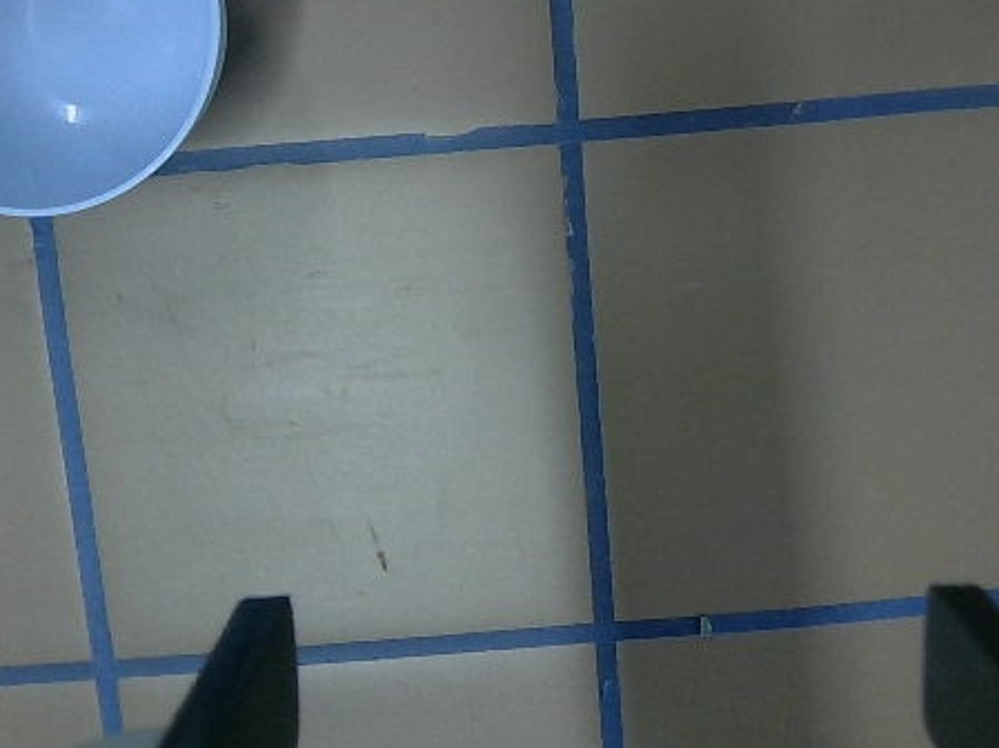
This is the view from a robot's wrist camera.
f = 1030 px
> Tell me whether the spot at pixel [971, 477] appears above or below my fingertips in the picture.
The spot at pixel [971, 477] appears above the fingertips in the picture.
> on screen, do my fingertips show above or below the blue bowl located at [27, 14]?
The fingertips appear below the blue bowl located at [27, 14] in the 2D image.
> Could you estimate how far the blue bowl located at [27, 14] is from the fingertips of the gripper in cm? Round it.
It's 39 cm.
